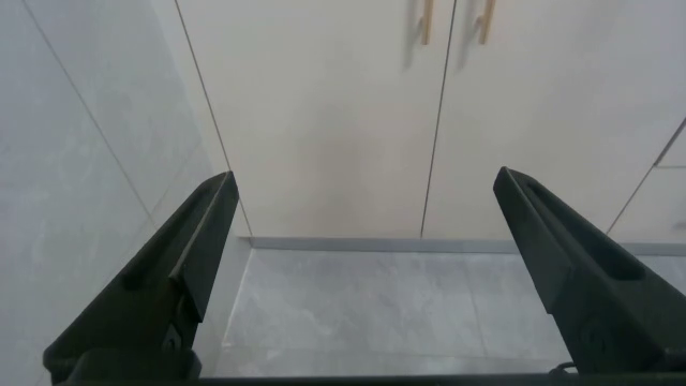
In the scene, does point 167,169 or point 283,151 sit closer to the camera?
point 167,169

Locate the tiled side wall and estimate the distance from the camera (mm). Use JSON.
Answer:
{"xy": [76, 161], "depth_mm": 366}

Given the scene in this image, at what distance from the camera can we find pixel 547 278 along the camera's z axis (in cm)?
10.2

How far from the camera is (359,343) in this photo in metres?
0.745

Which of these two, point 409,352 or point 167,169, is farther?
point 409,352

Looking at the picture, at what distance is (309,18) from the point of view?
494mm

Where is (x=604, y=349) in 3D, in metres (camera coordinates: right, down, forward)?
(0.062, 0.036, 0.081)

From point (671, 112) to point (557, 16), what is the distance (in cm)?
29.1

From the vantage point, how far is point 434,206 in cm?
73.3

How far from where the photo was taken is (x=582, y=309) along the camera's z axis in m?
0.088

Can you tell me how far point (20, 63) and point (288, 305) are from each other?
0.652 meters

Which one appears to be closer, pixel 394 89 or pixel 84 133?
pixel 84 133

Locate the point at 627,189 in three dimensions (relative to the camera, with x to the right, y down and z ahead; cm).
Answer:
(57.7, -1.3, 69.3)

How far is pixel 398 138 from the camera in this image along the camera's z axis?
624 millimetres

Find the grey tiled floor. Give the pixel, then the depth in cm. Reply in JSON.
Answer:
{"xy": [364, 311], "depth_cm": 80.1}

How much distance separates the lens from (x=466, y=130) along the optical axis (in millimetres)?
609

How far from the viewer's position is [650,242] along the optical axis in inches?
31.51

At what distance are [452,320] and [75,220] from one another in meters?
0.717

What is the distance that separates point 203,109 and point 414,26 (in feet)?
1.200
